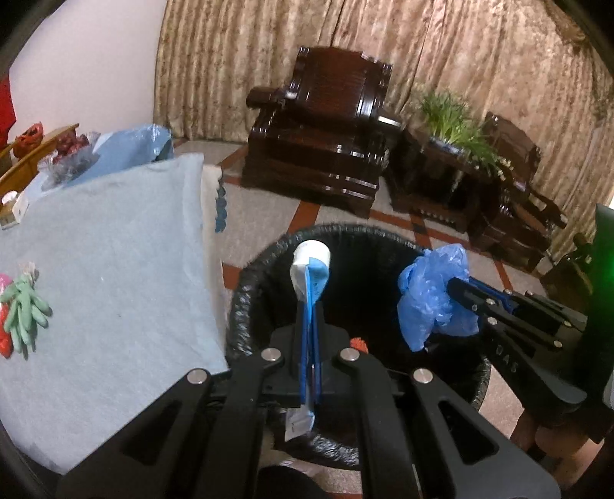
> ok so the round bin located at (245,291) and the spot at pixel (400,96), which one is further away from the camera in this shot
the spot at pixel (400,96)
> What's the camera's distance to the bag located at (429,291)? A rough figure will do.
16 cm
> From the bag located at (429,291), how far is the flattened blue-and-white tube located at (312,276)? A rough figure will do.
9 cm
